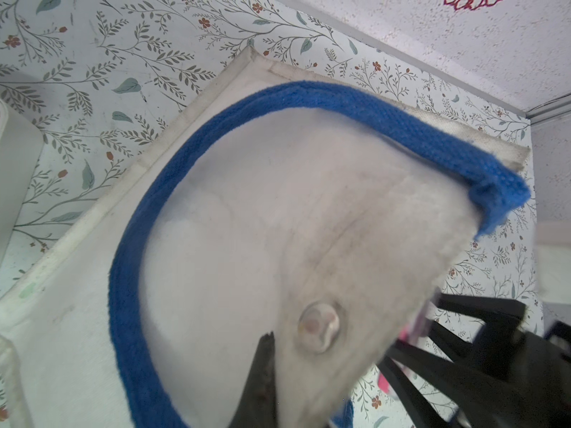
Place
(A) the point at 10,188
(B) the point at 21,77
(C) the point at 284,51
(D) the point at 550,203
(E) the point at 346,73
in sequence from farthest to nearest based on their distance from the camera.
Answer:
(D) the point at 550,203
(E) the point at 346,73
(C) the point at 284,51
(B) the point at 21,77
(A) the point at 10,188

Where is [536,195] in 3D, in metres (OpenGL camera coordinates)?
(0.616, 0.043, -0.596)

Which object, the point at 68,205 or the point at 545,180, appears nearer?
the point at 68,205

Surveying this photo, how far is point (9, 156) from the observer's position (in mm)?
217

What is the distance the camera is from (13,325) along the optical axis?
0.192 metres

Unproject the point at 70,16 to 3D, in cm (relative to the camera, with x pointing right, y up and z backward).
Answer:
(-26.0, 22.5, -28.1)

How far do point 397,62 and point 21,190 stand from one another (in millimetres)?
600

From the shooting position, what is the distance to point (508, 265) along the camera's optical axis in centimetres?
52.1

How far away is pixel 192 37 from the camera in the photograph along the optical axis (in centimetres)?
33.0

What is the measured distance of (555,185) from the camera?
0.628 metres

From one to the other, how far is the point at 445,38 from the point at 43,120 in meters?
0.676

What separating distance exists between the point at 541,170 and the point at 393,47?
52.2 cm

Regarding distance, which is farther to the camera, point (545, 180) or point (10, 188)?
point (545, 180)

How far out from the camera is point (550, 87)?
58.3 cm

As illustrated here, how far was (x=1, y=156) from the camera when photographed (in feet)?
0.682

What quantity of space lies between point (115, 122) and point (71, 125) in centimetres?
4.5

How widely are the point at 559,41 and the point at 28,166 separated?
2.871ft

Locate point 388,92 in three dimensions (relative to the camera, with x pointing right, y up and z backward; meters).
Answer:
(0.194, 0.216, -0.453)

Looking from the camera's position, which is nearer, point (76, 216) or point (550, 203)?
point (76, 216)

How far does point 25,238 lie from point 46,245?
2.0 centimetres

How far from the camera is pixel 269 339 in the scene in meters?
0.083

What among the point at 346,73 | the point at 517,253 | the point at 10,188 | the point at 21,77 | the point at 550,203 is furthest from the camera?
the point at 550,203

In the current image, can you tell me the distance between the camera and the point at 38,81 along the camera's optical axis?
0.264m
